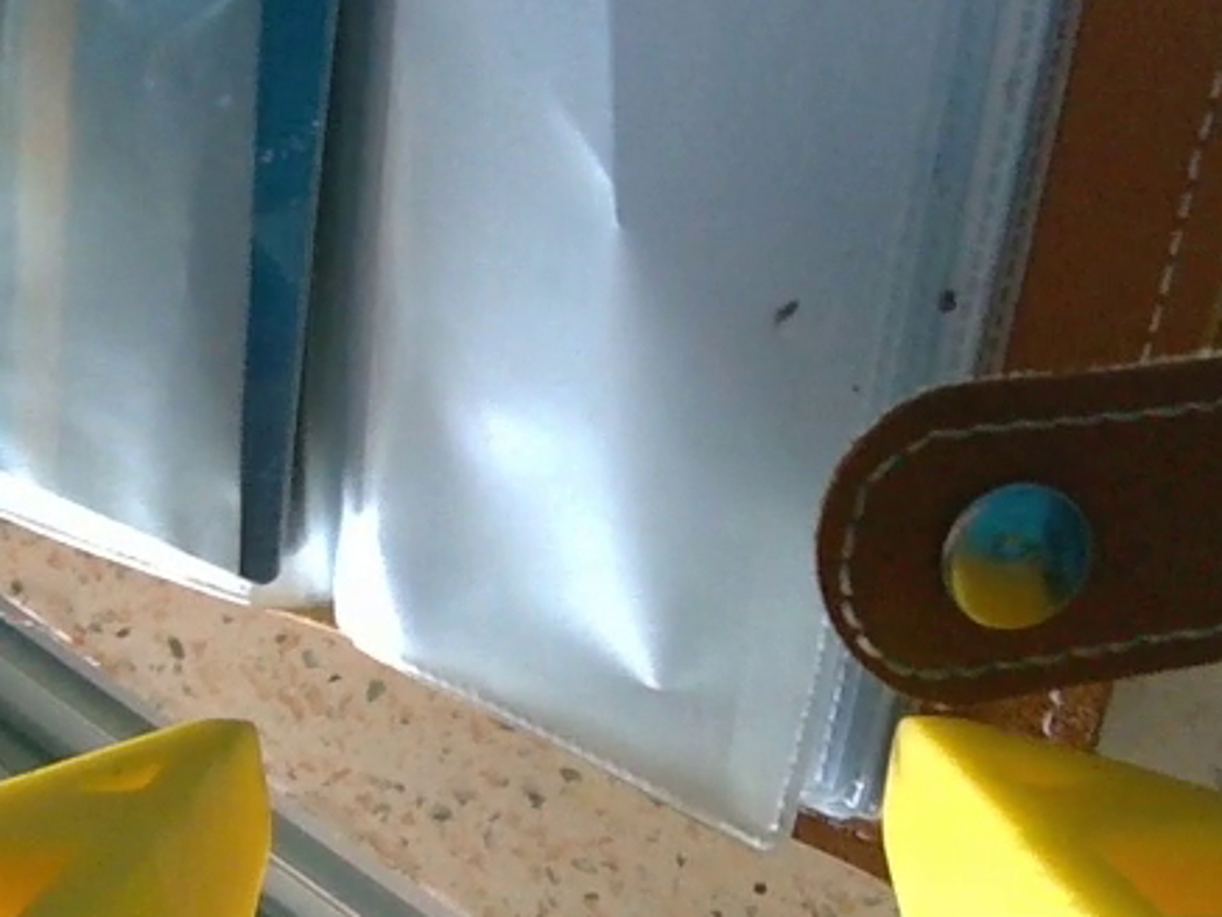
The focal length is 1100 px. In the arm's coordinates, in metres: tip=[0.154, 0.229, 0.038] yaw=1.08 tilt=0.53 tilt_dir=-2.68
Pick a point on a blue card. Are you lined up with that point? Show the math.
Blue card: pixel (292, 160)
Where the gripper would land: (643, 694)
Offset right in the image ≈ -0.037 m
Offset up in the image ≈ 0.053 m
Image right, in the arm's axes = (cos(yaw), sin(yaw)) = (cos(1.08), sin(1.08)) = (0.471, 0.882)
Image up, in the arm's axes = (-sin(yaw), cos(yaw)) = (-0.882, 0.471)
Move = offset right × image right + offset up × image up = -0.037 × (0.471, 0.882) + 0.053 × (-0.882, 0.471) = (-0.064, -0.008) m
New position = tip + move = (0.154, 0.229) + (-0.064, -0.008) = (0.090, 0.221) m
Length of the move = √((-0.064)² + (-0.008)²) = 0.064 m
Lined up (within 0.02 m)? 0.064 ≥ 0.02, so no
